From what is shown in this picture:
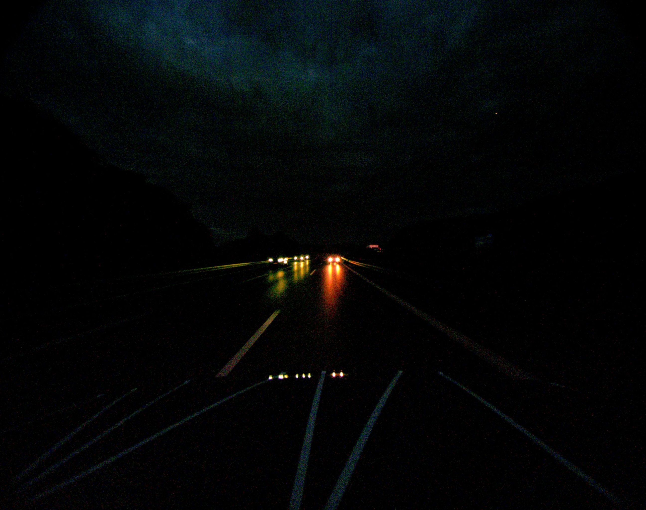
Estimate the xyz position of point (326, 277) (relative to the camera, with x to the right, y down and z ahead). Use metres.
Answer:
(0.18, 1.43, 16.66)

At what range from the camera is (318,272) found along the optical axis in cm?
2048

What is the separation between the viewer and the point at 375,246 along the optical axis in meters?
69.7

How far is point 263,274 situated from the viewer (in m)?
19.0

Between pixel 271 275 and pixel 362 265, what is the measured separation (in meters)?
8.43

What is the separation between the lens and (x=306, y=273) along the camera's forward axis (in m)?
20.4

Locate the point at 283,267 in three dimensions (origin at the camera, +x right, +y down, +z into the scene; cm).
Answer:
(-499, 125, 2813)

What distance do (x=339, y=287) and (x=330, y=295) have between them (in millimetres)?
2081

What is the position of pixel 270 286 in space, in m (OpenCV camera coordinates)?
(-2.92, 1.57, 12.25)

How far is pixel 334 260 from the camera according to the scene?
42289mm

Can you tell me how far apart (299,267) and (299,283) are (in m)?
15.6

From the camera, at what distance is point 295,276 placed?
17.6 metres

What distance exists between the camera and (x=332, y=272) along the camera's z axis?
20.9 meters

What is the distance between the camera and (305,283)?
13448 millimetres

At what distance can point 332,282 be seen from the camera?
13372 millimetres
